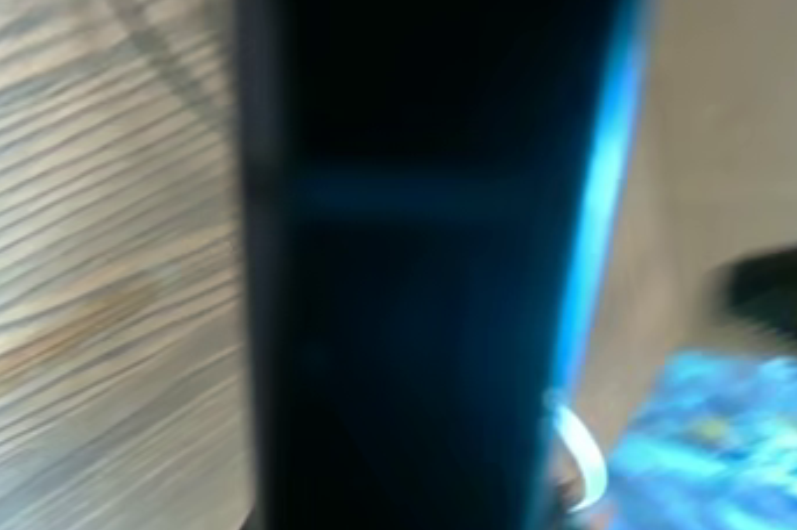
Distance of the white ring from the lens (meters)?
0.740m.
